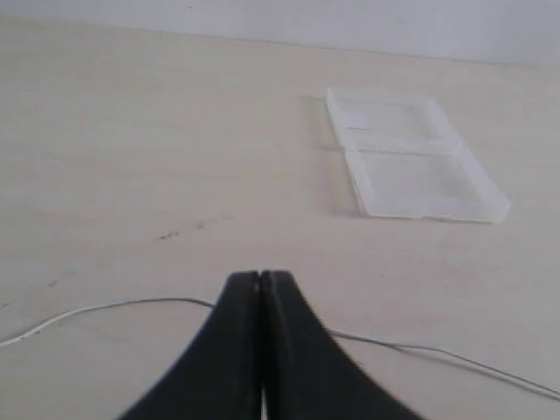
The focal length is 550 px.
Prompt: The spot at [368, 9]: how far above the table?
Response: 2.0 in.

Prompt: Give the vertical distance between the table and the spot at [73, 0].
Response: 1.0 in.

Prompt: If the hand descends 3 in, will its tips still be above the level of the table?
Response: Yes.

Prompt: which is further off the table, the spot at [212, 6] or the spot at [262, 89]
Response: The spot at [212, 6].

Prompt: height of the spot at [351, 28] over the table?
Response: 1.0 in.

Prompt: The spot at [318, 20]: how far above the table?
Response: 1.3 in.

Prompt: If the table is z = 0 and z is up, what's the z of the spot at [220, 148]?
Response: 0.0 in.

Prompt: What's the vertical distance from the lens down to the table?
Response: 10.4 in.

